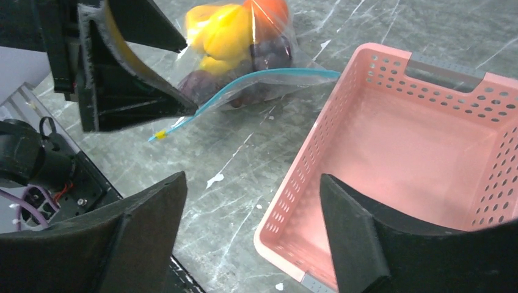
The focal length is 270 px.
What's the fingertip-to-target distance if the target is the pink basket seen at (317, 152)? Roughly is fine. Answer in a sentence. The straight-line distance between the gripper tips and the pink basket seen at (317, 152) is 23 cm.
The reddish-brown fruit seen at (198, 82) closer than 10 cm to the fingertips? No
